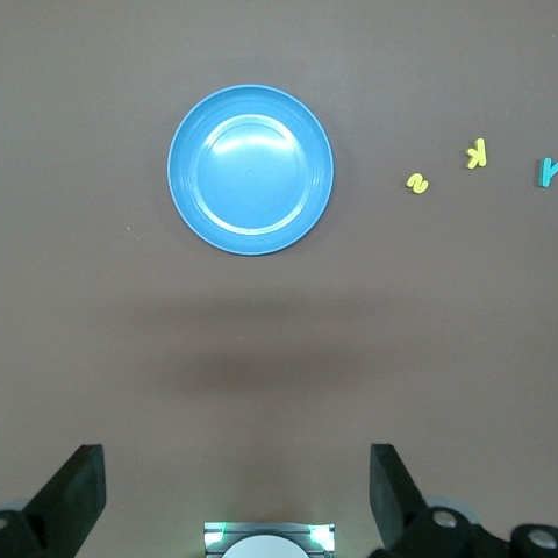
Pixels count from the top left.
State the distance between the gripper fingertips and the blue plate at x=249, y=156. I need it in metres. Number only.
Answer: 0.44
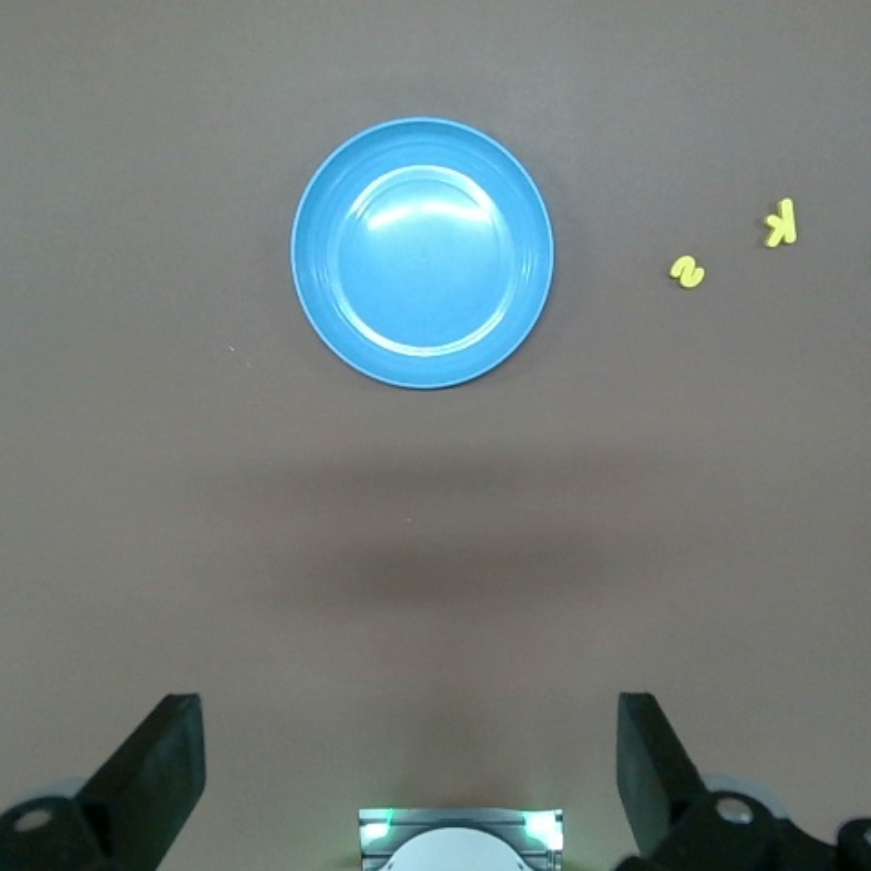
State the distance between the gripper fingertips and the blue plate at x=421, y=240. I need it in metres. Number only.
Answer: 0.44
